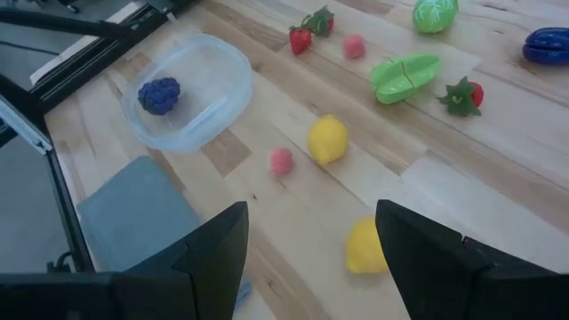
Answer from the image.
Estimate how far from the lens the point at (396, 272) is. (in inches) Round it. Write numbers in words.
Four inches
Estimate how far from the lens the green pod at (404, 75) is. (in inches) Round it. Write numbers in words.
Twelve inches
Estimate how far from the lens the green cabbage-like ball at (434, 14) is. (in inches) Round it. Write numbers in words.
Thirteen inches
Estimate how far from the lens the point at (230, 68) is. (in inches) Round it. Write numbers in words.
Seventeen inches
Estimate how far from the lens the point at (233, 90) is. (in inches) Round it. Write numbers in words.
Sixteen inches
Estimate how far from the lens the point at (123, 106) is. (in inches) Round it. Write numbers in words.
Nineteen inches
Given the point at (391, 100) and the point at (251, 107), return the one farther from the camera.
The point at (251, 107)
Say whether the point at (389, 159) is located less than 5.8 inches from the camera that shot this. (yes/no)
No
